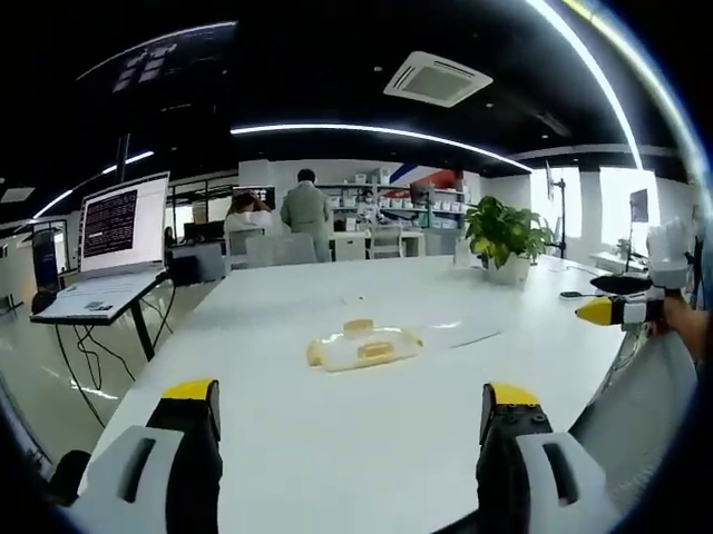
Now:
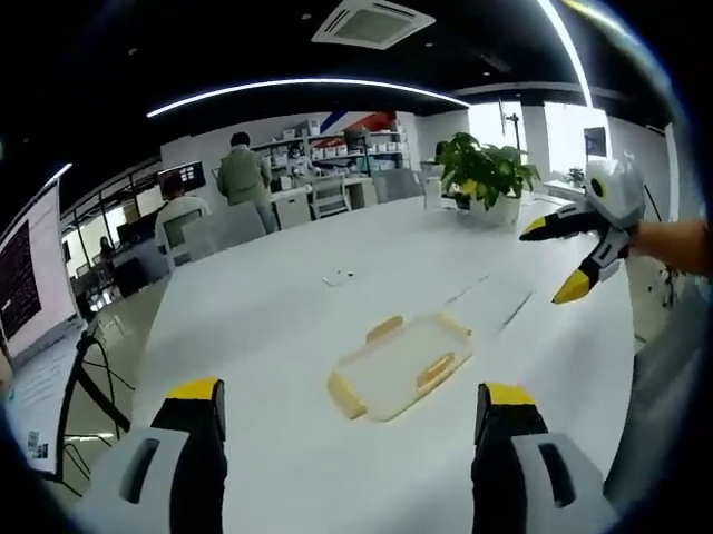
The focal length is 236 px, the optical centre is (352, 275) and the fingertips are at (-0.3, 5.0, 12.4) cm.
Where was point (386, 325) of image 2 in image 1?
[359, 322]
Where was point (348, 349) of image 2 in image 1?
[331, 334]
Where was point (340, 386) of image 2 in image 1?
[311, 348]
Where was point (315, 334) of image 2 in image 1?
[316, 324]
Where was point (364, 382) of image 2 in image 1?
[330, 350]
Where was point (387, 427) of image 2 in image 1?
[332, 376]
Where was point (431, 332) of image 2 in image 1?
[392, 336]
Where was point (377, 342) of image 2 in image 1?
[350, 332]
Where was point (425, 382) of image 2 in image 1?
[364, 355]
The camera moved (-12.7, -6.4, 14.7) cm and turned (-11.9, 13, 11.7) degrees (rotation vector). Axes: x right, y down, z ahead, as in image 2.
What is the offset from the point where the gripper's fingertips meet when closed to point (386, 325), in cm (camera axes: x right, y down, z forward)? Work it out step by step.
Same point in image 1: (359, 322)
Lens distortion: small
With the camera's turn undone = (359, 322) rotated by (11.9, -13, -11.7) degrees = (310, 276)
Disparity in x = 310 - 386 = -76 px
Pixels from centre = 310 - 352 = -42 px
Depth = (focal length · move right - pixels from centre · move ahead) / disparity = (236 · (-12.7) - (-42) · 14.7) / (-76) = (-2997.2 - (-617.4)) / (-76) = -2379.8 / (-76) = 31.3 cm
Right of the camera ≈ 4.5 cm
Down from the camera ≈ 6.8 cm
Offset = (right, down, depth) - fingertips = (4.5, 6.8, 31.3) - (-0.3, 5.0, 12.4) = (4.8, 1.8, 18.9) cm
Between the fingers? no
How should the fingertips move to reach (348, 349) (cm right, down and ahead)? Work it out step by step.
Same point in image 1: (331, 334)
Lens distortion: small
With the camera's turn undone = (331, 334) rotated by (11.9, -13, -11.7) degrees = (285, 294)
Disparity in x = 285 - 348 = -63 px
Pixels from centre = 285 - 352 = -67 px
Depth = (focal length · move right - pixels from centre · move ahead) / disparity = (236 · (-12.7) - (-67) · 14.7) / (-63) = (-2997.2 - (-984.9)) / (-63) = -2012.3 / (-63) = 31.9 cm
Right of the camera ≈ -0.6 cm
Down from the camera ≈ 10.4 cm
Offset = (right, down, depth) - fingertips = (-0.6, 10.4, 31.9) - (-0.3, 5.0, 12.4) = (-0.3, 5.4, 19.5) cm
Between the fingers? no
